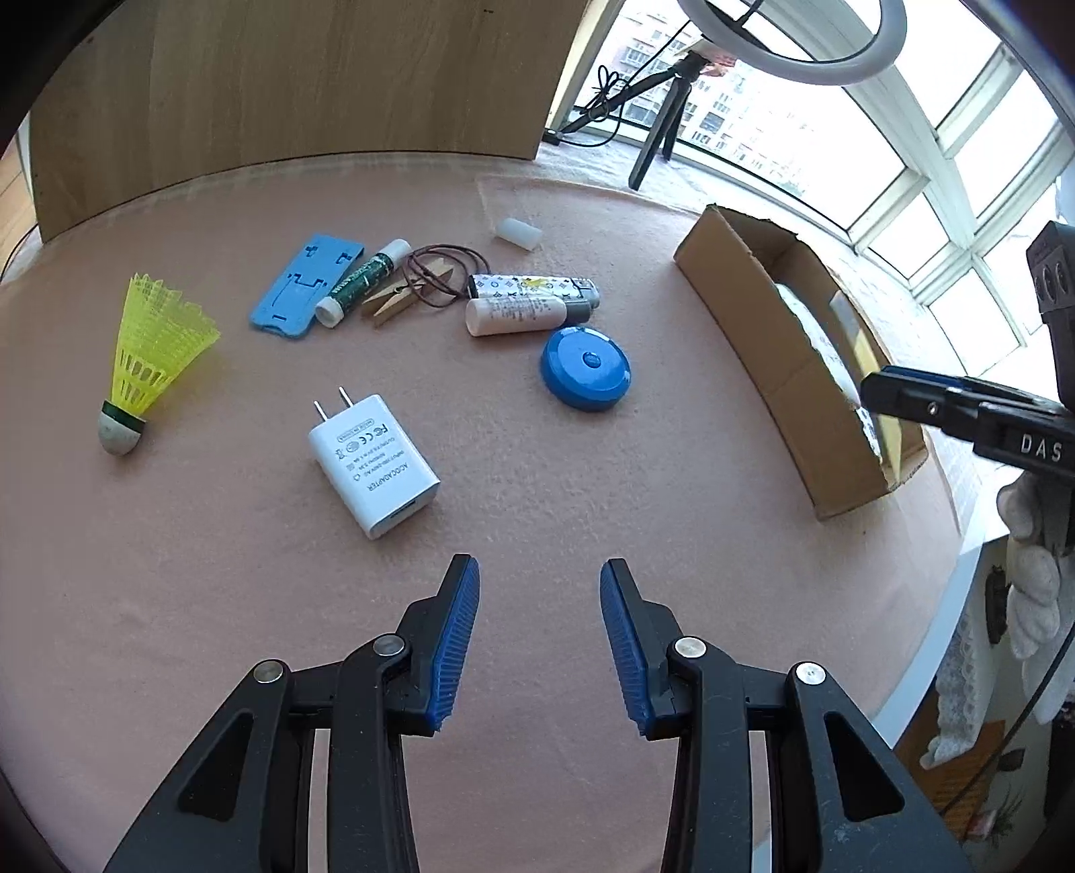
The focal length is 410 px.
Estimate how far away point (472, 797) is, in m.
0.12
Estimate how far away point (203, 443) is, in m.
0.14
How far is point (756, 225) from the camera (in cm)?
30.7
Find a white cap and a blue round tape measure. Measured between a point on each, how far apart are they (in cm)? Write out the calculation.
White cap: at (397, 250), depth ≈ 20.8 cm
Blue round tape measure: at (584, 368), depth ≈ 21.2 cm
Offset in the image plane ≈ 12.9 cm
Depth offset = 21.2 - 20.8 = 0.4 cm
Total distance = √(offset in the image plane² + depth offset²) = √(12.9² + 0.4²) = 12.9 cm
